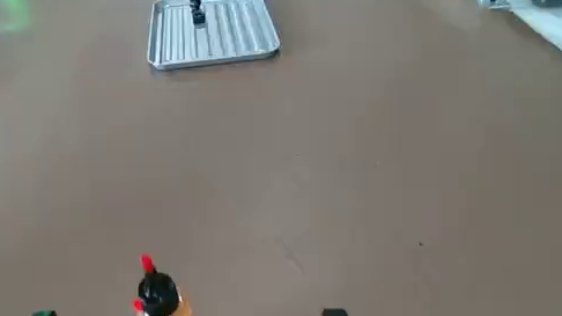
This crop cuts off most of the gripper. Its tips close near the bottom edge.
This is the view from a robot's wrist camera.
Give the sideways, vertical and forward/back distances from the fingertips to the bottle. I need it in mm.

Left: 23 millimeters; down: 49 millimeters; forward: 100 millimeters.

